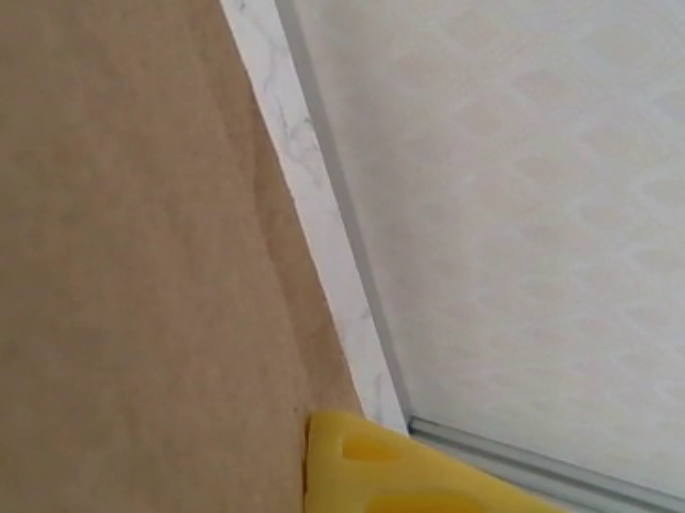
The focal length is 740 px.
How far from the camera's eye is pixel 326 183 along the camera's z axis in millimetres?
458

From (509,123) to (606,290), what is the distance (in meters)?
0.15

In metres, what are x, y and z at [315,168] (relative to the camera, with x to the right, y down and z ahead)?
(-0.017, -0.053, 0.440)

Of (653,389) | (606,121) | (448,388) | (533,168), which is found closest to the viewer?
(606,121)

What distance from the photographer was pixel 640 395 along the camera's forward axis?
59.6 centimetres

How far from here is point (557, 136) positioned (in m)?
0.41

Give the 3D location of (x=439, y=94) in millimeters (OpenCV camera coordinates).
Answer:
(55, -93, 422)

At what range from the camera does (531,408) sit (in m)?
0.69

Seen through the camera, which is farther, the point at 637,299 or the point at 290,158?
the point at 637,299

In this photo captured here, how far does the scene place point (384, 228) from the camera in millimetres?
557

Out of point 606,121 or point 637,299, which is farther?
point 637,299

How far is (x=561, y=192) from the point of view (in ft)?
1.46

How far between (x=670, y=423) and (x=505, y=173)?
293 mm

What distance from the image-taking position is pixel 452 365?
27.19 inches

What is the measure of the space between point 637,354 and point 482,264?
12.9 centimetres

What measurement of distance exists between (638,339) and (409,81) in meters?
0.26

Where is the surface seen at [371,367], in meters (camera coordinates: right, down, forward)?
(0.023, 0.089, 0.604)

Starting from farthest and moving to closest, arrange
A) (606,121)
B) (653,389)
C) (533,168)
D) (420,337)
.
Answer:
1. (420,337)
2. (653,389)
3. (533,168)
4. (606,121)

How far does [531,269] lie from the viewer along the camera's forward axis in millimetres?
520

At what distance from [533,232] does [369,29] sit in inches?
6.88

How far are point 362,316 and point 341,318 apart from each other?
0.137 ft

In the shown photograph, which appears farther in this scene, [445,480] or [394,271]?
[394,271]

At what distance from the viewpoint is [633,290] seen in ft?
1.62
